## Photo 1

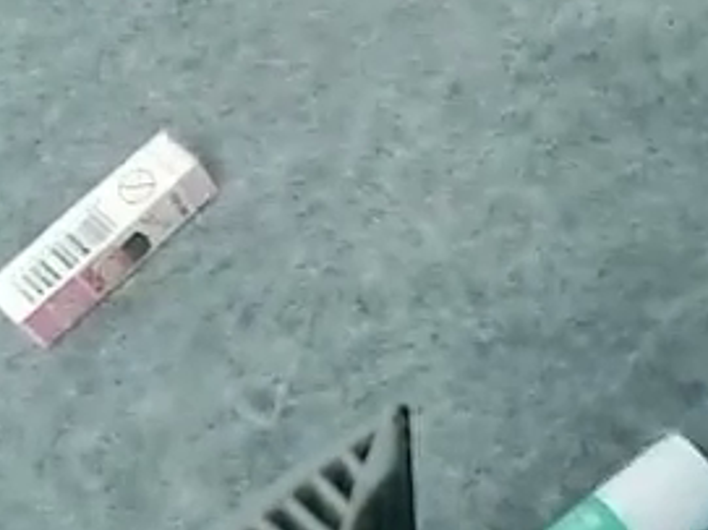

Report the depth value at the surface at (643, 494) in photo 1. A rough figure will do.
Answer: 22 cm.
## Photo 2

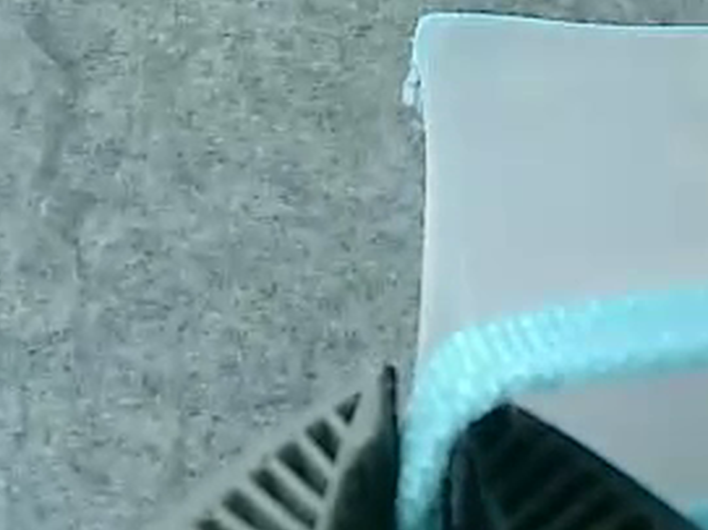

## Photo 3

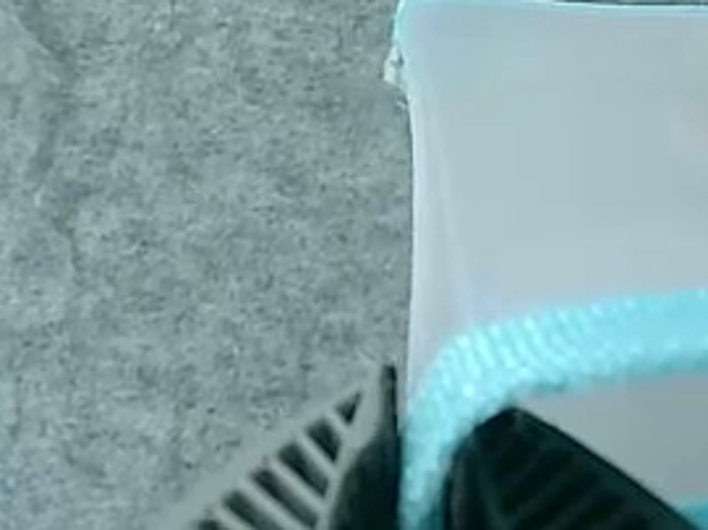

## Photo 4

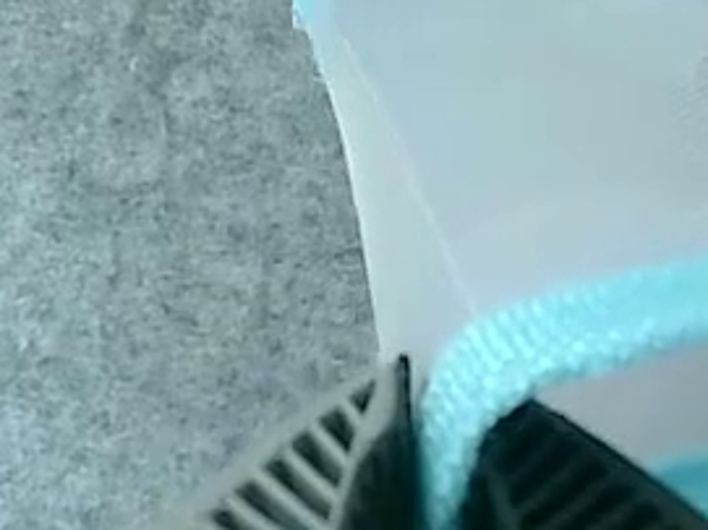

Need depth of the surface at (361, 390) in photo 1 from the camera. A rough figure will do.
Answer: 26 cm.
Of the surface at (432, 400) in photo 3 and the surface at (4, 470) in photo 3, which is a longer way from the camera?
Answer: The surface at (4, 470) in photo 3.
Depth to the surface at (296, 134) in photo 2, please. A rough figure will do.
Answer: 29 cm.
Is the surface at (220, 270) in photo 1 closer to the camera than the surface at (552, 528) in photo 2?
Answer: No.
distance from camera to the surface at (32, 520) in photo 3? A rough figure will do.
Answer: 27 cm.
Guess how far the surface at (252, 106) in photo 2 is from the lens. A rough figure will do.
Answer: 29 cm.
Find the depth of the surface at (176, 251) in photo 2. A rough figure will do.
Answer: 28 cm.
